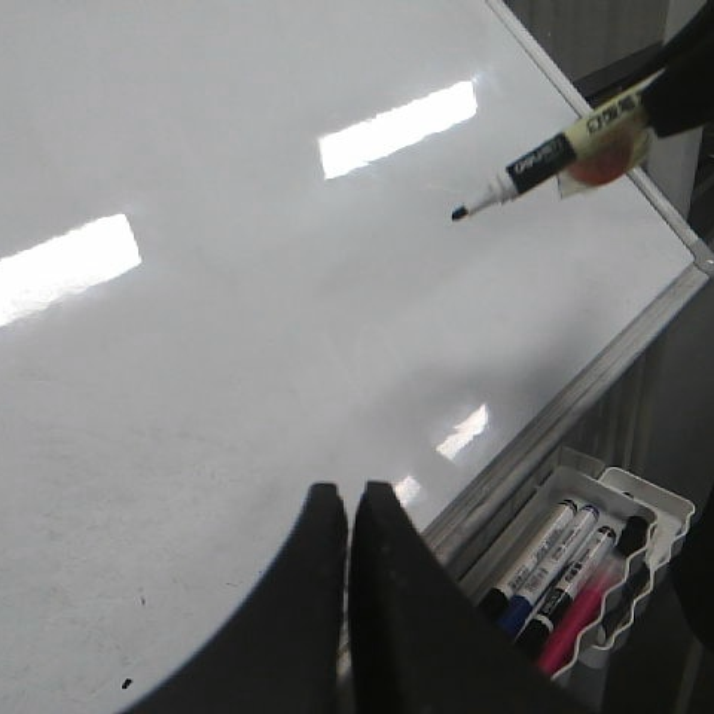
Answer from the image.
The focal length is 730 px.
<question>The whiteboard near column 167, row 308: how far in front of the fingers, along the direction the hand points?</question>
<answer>~8.8 in</answer>
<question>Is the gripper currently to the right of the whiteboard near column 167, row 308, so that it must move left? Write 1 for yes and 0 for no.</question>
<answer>1</answer>
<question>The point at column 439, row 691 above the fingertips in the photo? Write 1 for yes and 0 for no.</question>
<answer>0</answer>
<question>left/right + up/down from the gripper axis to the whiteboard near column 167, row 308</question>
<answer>left 3.2 in and down 1.5 in</answer>
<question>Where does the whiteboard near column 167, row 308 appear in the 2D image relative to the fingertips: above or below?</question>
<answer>above</answer>
